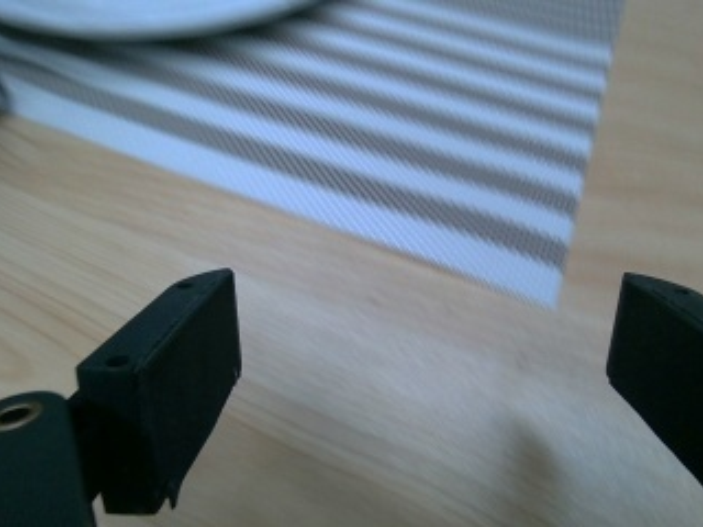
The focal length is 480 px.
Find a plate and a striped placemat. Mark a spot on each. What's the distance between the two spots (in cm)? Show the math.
Plate: pixel (205, 23), depth: about 18.4 cm
Striped placemat: pixel (394, 115), depth: about 18.6 cm
Gap in the image plane: about 8.1 cm
Depth gap = 18.6 - 18.4 = 0.2 cm
Total distance = sqrt(gap in the image plane^2 + depth gap^2) = sqrt(8.1^2 + 0.2^2) = 8.1 cm
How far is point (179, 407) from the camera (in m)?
0.070
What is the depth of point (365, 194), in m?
0.161
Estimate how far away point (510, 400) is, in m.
0.123
